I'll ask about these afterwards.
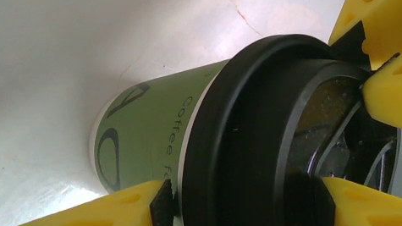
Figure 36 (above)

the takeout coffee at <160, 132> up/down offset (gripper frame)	up: 4 mm
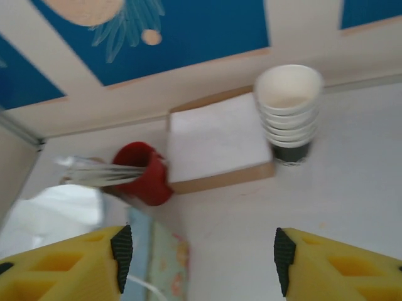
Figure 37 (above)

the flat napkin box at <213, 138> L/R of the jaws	right
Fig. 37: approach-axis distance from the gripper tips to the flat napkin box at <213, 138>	412 mm
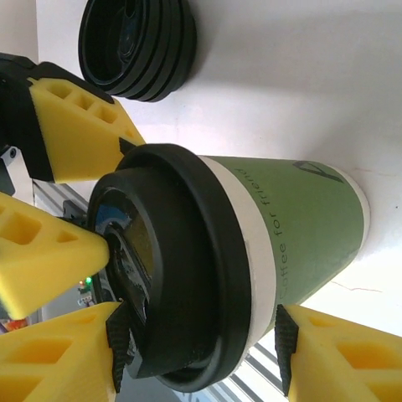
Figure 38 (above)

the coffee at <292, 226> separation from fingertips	42 mm
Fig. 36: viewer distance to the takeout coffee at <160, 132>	113 mm
